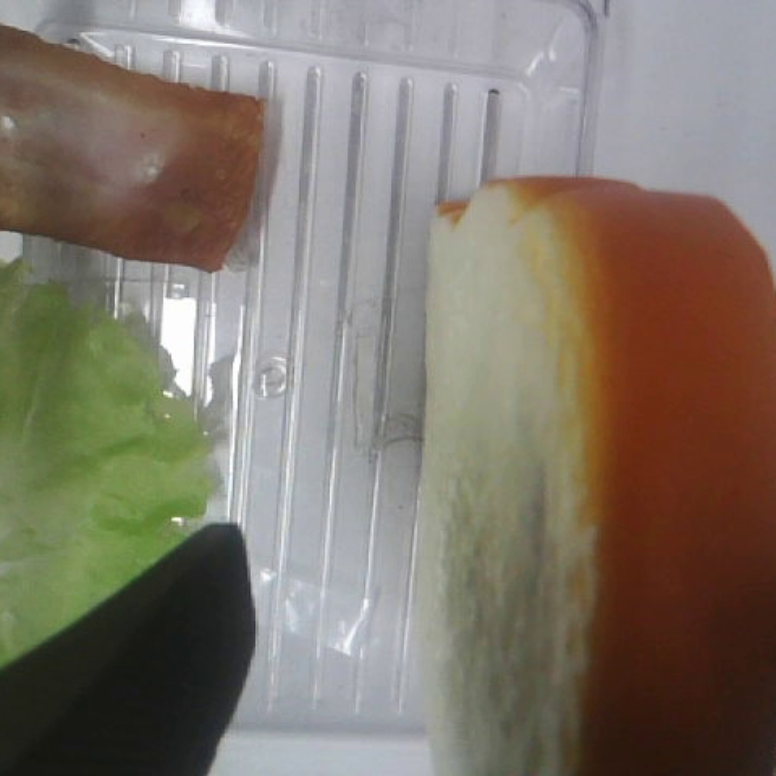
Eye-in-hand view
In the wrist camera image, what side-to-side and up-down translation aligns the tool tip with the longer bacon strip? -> 3.3 inches to the left, 1.8 inches up
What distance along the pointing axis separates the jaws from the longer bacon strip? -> 3.7 inches
